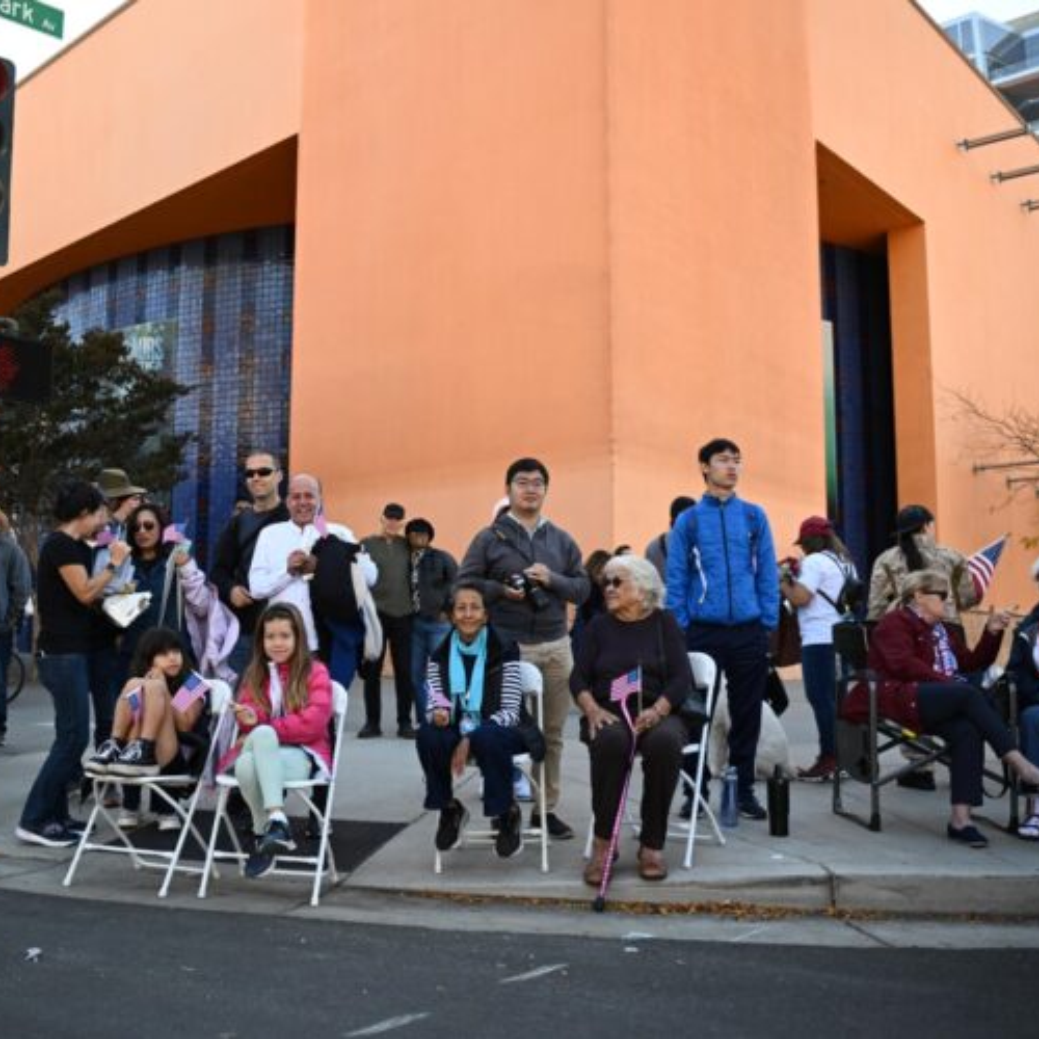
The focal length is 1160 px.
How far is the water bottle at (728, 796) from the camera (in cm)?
588.3
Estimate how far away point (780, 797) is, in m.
5.582
